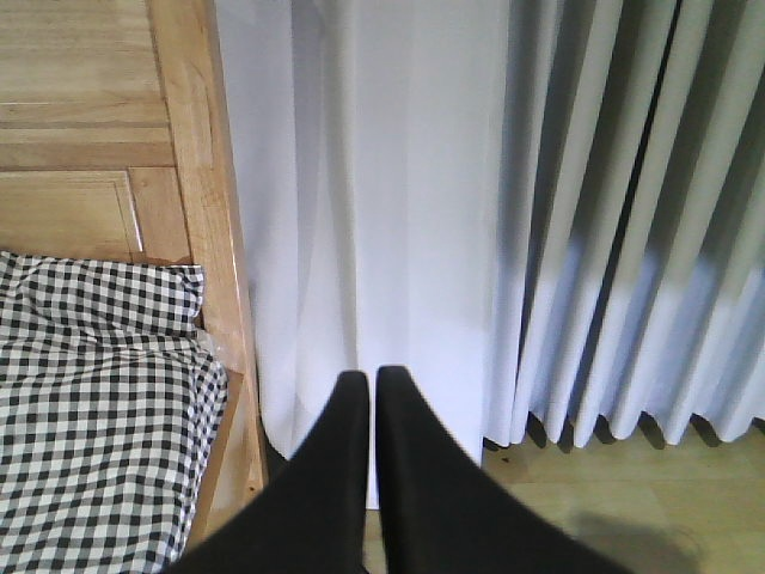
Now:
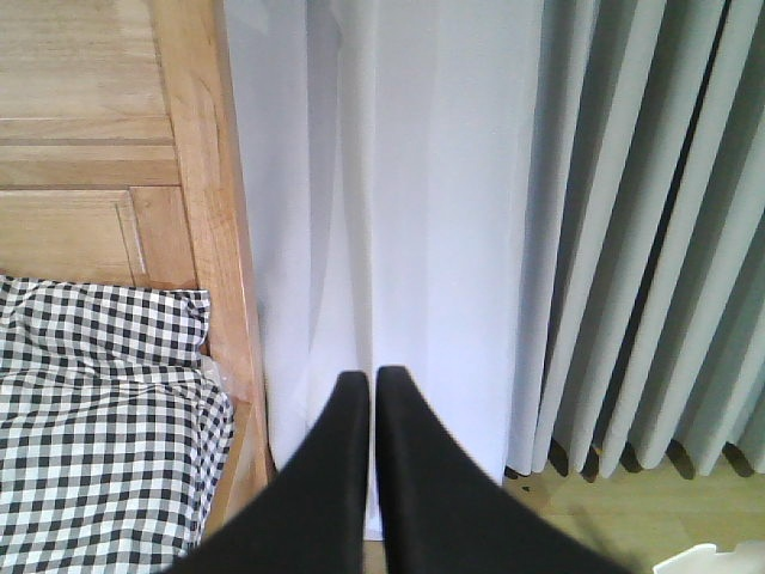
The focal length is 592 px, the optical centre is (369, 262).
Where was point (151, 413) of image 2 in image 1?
[151, 374]
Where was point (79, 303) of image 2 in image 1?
[81, 277]
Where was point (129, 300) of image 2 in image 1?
[128, 275]
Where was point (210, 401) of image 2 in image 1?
[205, 368]
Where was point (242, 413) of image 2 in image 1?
[234, 381]
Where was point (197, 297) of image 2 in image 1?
[192, 272]
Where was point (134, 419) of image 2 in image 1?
[135, 379]
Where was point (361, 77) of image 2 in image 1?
[343, 64]
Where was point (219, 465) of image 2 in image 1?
[214, 427]
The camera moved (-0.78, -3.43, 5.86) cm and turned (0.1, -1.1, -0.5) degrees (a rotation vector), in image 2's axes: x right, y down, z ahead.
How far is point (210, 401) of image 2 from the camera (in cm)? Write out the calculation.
In image 1: (205, 368)
Lens distortion: small
Without the rotation = (205, 368) rotated by (-0.1, 1.1, 0.5) degrees = (216, 367)
Disparity in y = 367 − 401 = -34 px
Pixels from centre = 367 − 262 = 105 px
Depth = (focal length × move down − pixels from centre × move ahead) / disparity = (592 × (-3.43) − 105 × 5.86) / (-34) = (-2030.56 − 615.3) / (-34) = -2645.86 / (-34) = 77.8 cm
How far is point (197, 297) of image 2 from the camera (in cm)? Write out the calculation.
In image 1: (192, 272)
Lens distortion: small
Without the rotation = (192, 272) rotated by (-0.1, 1.1, 0.5) degrees = (204, 271)
Disparity in y = 271 − 297 = -26 px
Pixels from centre = 271 − 262 = 9 px
Depth = (focal length × move down − pixels from centre × move ahead) / disparity = (592 × (-3.43) − 9 × 5.86) / (-26) = (-2030.56 − 52.74) / (-26) = -2083.3 / (-26) = 80.1 cm
